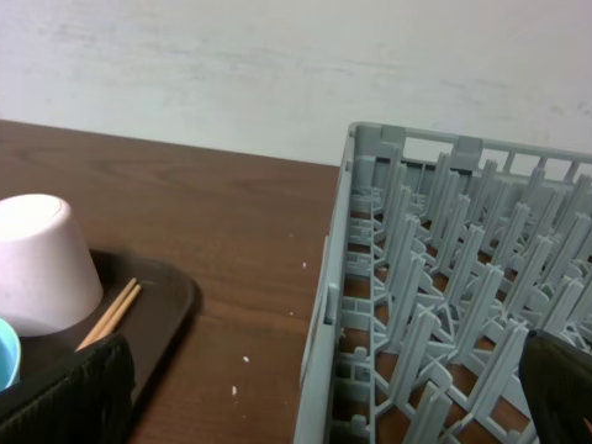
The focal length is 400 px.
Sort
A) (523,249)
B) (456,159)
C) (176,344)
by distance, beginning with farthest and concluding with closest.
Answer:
(456,159), (523,249), (176,344)

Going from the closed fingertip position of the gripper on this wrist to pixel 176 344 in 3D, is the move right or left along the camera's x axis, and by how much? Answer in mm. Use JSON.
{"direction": "left", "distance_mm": 93}

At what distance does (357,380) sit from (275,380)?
57 millimetres

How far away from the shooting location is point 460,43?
1.652 feet

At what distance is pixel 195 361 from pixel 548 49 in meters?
0.547

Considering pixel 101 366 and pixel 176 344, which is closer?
pixel 101 366

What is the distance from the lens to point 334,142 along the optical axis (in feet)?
1.947

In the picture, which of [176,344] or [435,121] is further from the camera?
[435,121]

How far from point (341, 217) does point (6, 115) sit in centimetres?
63.9

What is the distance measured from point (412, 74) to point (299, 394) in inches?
17.16

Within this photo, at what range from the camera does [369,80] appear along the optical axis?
1.783 feet

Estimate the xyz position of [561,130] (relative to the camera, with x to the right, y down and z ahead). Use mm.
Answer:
(371, -128, 534)

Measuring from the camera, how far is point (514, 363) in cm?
23.0

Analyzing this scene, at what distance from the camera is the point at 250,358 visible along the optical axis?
298 mm

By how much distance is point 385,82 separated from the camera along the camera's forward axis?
541 mm

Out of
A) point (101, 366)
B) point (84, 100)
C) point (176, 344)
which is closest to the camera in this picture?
point (101, 366)

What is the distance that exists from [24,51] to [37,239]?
477 millimetres

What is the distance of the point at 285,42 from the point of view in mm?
537

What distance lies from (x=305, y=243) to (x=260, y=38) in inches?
11.68

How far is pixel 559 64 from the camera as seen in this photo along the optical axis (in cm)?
49.7

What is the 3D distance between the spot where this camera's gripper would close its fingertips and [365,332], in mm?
227

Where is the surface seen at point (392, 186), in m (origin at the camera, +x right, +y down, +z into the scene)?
(0.120, -0.044, 0.490)

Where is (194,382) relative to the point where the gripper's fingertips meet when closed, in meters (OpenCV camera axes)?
(-0.074, 0.076, 0.182)

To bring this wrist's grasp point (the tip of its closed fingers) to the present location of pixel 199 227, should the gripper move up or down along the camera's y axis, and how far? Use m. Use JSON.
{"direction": "up", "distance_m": 0.028}

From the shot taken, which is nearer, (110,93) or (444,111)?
(444,111)

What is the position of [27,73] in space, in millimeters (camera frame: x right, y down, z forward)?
(-400, -222, 614)

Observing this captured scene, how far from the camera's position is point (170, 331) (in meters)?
0.308
